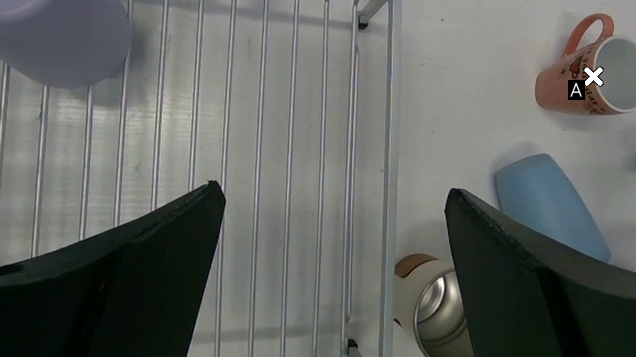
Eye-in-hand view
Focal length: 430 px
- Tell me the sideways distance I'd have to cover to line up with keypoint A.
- right: 0.211 metres
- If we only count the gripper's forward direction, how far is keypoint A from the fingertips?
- around 0.199 metres
